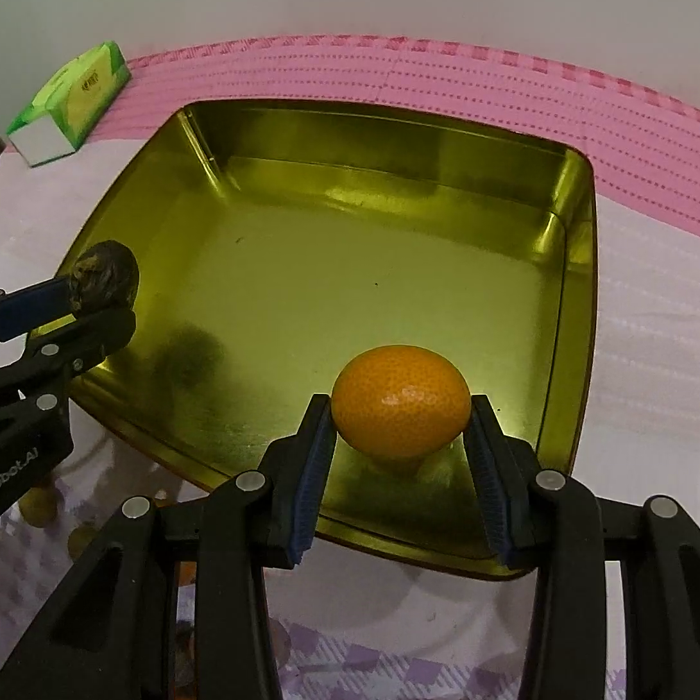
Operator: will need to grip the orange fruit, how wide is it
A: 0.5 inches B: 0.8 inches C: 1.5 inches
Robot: C: 1.5 inches
